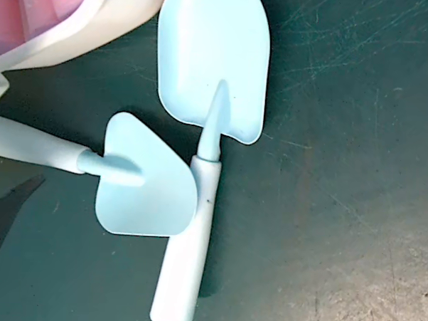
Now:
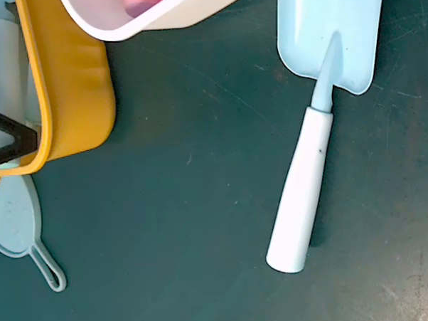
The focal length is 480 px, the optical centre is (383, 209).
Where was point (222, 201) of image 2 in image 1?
[98, 252]
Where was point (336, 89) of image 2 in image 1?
[224, 138]
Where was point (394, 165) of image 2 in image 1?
[287, 213]
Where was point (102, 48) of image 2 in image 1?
out of view
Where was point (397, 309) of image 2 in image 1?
out of view
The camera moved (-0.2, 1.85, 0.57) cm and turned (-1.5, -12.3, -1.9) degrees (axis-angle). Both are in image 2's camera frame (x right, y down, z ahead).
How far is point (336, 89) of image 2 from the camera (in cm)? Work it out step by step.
Same point in image 1: (224, 138)
Lens distortion: small, but non-square pixels can throw off triangulation
Depth by eye ≈ 30.1 cm
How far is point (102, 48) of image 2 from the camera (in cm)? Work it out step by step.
Same point in image 1: out of view, so can't triangulate
Depth by eye ≈ 37.9 cm
